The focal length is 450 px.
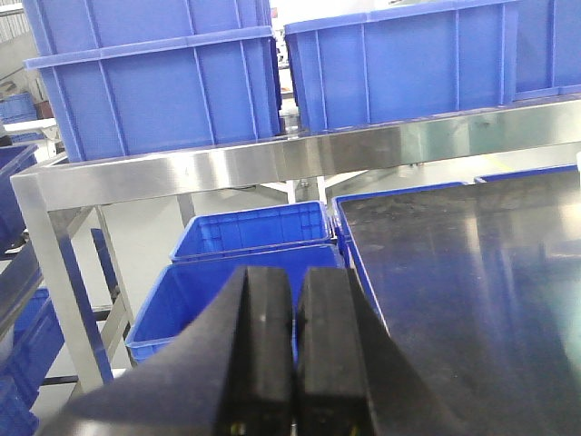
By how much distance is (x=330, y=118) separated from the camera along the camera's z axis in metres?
0.68

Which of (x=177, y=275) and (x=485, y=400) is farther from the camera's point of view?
(x=177, y=275)

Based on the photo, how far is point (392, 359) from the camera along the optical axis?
0.274 feet

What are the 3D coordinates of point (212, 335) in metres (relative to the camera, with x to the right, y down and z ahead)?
(-0.013, 0.026, 0.084)

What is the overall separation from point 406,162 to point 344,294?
566mm

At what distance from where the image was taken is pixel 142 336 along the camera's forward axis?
85.4 centimetres

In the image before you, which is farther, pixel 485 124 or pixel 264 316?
pixel 485 124

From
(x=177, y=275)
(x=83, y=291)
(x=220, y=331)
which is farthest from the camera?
(x=177, y=275)

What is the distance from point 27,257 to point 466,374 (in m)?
1.10

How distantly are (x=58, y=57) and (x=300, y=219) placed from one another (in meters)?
0.90

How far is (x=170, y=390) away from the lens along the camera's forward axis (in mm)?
65

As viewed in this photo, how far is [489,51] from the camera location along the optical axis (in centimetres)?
65.3

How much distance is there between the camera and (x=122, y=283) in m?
1.48

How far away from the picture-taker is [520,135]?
62.4 cm

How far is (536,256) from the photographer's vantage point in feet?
1.45

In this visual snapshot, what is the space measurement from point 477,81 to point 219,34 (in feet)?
1.25

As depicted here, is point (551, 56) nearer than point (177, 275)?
Yes

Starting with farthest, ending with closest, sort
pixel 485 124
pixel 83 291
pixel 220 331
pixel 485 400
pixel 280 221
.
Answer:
pixel 280 221 > pixel 83 291 > pixel 485 124 > pixel 485 400 > pixel 220 331

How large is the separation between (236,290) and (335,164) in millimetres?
544

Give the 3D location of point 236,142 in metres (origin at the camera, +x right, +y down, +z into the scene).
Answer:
(-0.065, -0.083, 0.665)

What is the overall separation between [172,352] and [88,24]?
650 millimetres

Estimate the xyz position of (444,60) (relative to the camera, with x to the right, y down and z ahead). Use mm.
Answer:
(238, -200, 655)

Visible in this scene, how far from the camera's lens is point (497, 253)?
18.00 inches
